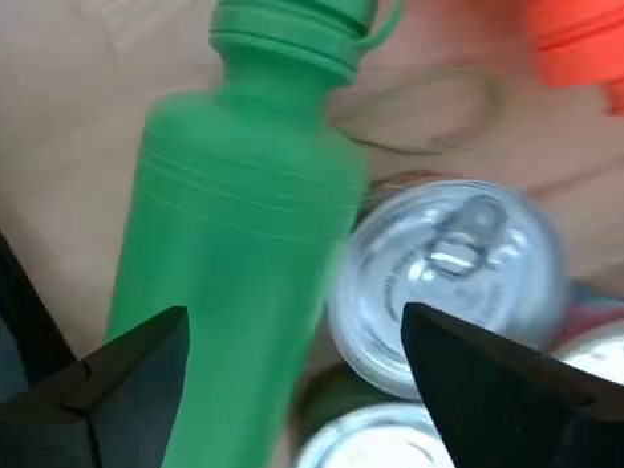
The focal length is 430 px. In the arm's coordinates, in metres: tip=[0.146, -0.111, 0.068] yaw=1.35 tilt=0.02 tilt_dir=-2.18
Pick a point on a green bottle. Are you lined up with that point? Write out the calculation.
Green bottle: at (239, 252)
Going straight down, the gripper lands at: (290, 286)
Offset right in the image ~ -0.015 m
Offset up in the image ~ 0.011 m
Image right, in the arm's axes = (cos(yaw), sin(yaw)) = (cos(1.35), sin(1.35)) = (0.219, 0.976)
Image up, in the arm's axes = (-sin(yaw), cos(yaw)) = (-0.976, 0.219)
Move = offset right * image right + offset up * image up = -0.015 * (0.219, 0.976) + 0.011 * (-0.976, 0.219) = (-0.014, -0.012) m
New position = tip + move = (0.146, -0.111) + (-0.014, -0.012) = (0.132, -0.123) m
Distance to move = sqrt((-0.014)**2 + (-0.012)**2) = 0.018 m
Lined up (within 0.02 m)? 0.018 < 0.02, so yes
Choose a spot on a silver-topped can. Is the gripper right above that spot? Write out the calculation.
Silver-topped can: at (450, 281)
Going straight down, the gripper lands at: (290, 286)
Offset right in the image ~ 0.060 m
Offset up in the image ~ -0.012 m
Image right, in the arm's axes = (cos(yaw), sin(yaw)) = (cos(1.35), sin(1.35)) = (0.219, 0.976)
Image up, in the arm's axes = (-sin(yaw), cos(yaw)) = (-0.976, 0.219)
Move = offset right * image right + offset up * image up = 0.060 * (0.219, 0.976) + (-0.012) * (-0.976, 0.219) = (0.025, 0.056) m
New position = tip + move = (0.146, -0.111) + (0.025, 0.056) = (0.171, -0.055) m
Distance to move = sqrt(0.025**2 + 0.056**2) = 0.061 m
Lined up (within 0.02 m)? 0.061 >= 0.02, so no
